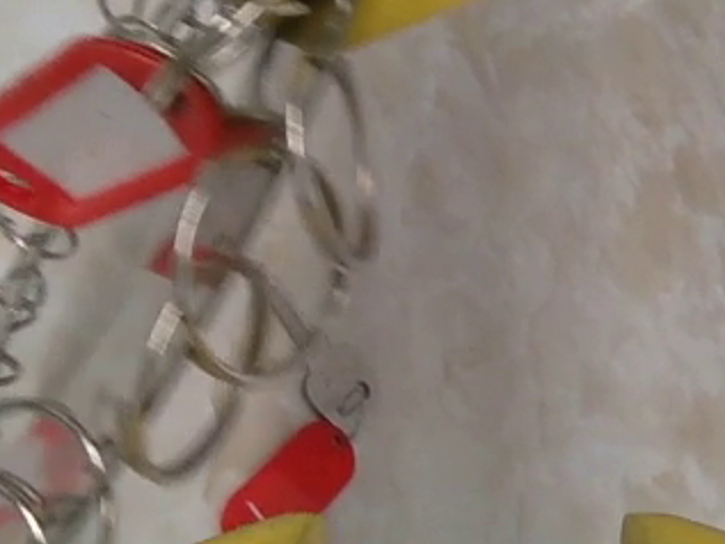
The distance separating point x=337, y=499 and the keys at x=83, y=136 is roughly 7.3 inches.
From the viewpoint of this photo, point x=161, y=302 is 10.4 inches away.
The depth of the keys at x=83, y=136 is 4.5 inches.
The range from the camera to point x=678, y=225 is 16.6 inches.
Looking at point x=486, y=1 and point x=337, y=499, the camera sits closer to point x=337, y=499.
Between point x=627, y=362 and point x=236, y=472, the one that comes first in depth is point x=236, y=472.
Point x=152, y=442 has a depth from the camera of 9.9 inches.
